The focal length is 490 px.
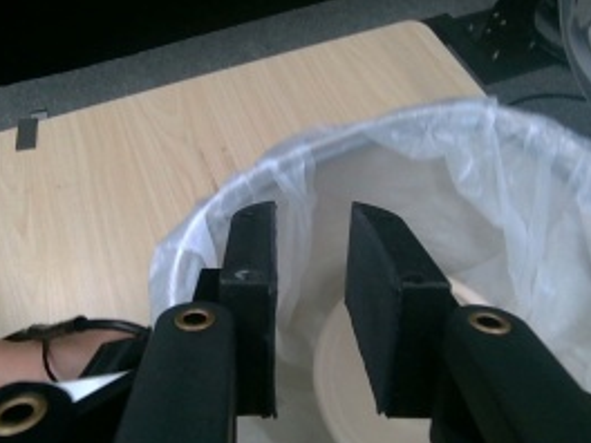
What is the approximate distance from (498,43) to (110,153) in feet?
4.745

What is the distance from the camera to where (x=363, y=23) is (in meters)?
1.524

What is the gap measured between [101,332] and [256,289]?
32.2cm

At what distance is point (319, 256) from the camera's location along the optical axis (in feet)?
0.949

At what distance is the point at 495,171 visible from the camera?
242 millimetres

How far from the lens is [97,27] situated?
116.9cm

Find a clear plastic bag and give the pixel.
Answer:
[507, 162]

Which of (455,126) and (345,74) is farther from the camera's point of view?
(345,74)

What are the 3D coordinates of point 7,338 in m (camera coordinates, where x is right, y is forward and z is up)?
(-0.218, 0.357, -0.090)

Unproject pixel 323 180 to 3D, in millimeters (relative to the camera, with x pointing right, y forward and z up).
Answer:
(13, 237, 20)

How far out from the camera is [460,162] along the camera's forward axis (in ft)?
0.790

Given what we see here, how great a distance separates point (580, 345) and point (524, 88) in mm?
1433

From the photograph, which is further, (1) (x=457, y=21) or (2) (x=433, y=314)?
(1) (x=457, y=21)

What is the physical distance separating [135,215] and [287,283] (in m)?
0.255

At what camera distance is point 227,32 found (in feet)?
4.720

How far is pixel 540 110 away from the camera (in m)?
1.455

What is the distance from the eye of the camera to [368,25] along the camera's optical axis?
1524 mm

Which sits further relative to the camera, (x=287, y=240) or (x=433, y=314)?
(x=287, y=240)
